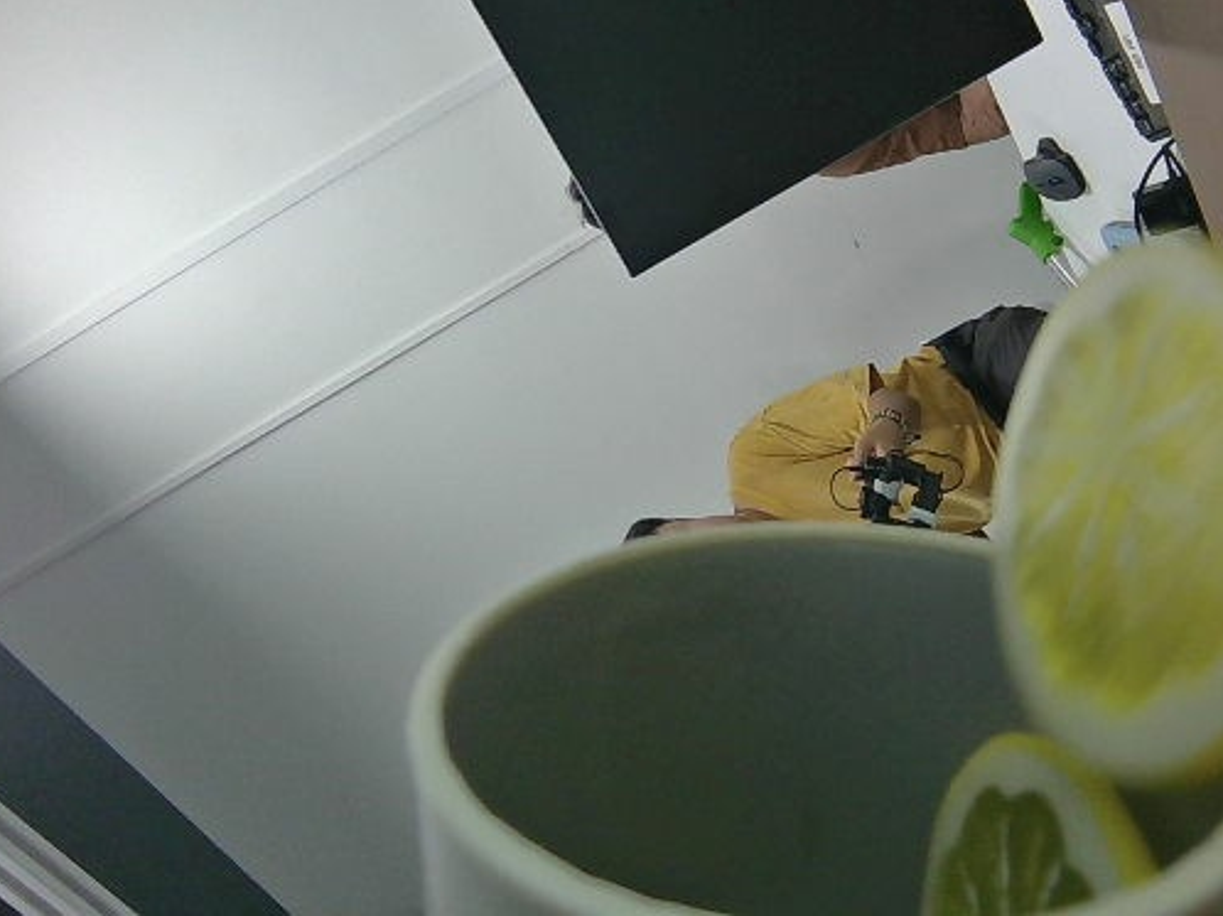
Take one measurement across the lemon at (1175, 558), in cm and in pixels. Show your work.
True size ≈ 6.2 cm
Edge pixels: (1175, 236), (1175, 782)
Apparent size = 782 - 236 = 546 px
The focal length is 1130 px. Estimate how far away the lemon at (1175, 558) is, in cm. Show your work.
Depth = focal length * true size / apparent size = 1130 * 6.2 / 546 = 12.8 cm
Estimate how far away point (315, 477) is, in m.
2.779
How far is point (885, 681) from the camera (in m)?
0.155
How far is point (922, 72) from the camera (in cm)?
74.8
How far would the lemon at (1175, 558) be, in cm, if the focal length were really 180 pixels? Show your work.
Depth = focal length * true size / apparent size = 180 * 6.2 / 546 = 2.0 cm
